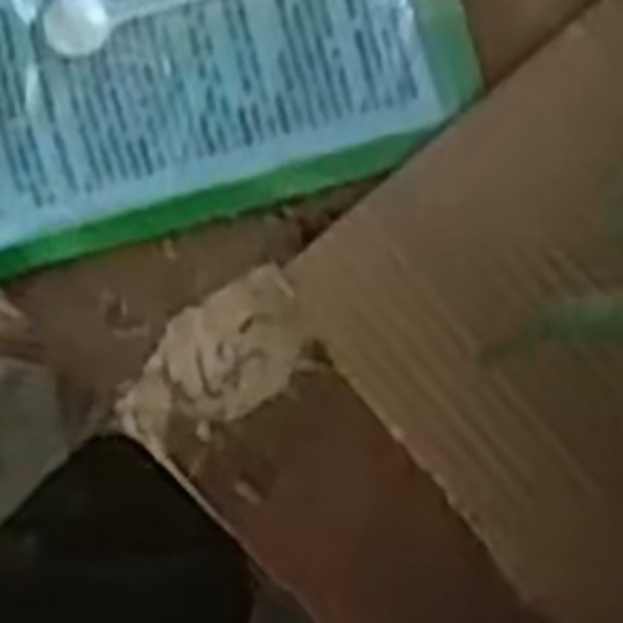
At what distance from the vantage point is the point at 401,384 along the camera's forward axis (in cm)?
53.5

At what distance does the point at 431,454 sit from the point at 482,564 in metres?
0.039

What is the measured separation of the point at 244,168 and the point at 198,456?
0.096 metres

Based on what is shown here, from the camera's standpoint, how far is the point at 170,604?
3.840 feet

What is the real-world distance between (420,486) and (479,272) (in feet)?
0.234

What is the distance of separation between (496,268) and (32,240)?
15.2 cm

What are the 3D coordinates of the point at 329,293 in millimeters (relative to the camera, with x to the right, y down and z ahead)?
(6, -6, 539)

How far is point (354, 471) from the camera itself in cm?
53.8

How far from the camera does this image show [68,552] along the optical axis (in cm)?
114.9

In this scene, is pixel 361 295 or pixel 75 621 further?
pixel 75 621

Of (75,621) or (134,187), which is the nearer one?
(134,187)

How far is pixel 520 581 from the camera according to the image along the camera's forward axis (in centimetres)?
53.1

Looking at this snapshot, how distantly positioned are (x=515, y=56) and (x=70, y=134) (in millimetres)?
145

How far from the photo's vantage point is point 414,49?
0.536 m

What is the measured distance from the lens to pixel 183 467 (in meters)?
0.547

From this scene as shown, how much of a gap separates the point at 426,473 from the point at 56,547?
2.155 ft

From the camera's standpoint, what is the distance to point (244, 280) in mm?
546

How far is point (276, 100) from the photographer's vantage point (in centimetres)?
53.5

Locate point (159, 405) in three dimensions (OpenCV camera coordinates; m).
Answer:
(-0.050, 0.031, 0.546)

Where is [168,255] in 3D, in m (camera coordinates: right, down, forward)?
(-0.047, -0.018, 0.548)
